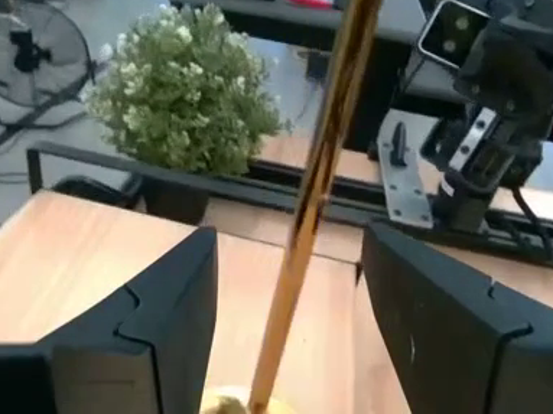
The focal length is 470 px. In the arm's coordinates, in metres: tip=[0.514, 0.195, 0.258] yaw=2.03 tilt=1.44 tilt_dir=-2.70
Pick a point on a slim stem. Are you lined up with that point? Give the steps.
Slim stem: pixel (324, 162)
Where the gripper would land if it went straight down: below the picture
Gap right in the picture ≈ 0.003 m
Gap up in the picture ≈ -0.008 m (as if seen from straight overhead; perspective puts the point's pixel above the landing spot)
Picture right, in the arm's axes = (cos(yaw), sin(yaw)) = (cos(2.03), sin(2.03)) = (-0.443, 0.896)
Picture up, in the arm's axes = (-sin(yaw), cos(yaw)) = (-0.896, -0.443)
Move = gap right · picture right + gap up · picture up = 0.003 · (-0.443, 0.896) + (-0.008) · (-0.896, -0.443) = (0.006, 0.006) m
New position = tip + move = (0.514, 0.195) + (0.006, 0.006) = (0.520, 0.201) m
Distance to move = √(0.006² + 0.006²) = 0.008 m
Lined up (within 0.02 m)? 0.008 < 0.02, so yes
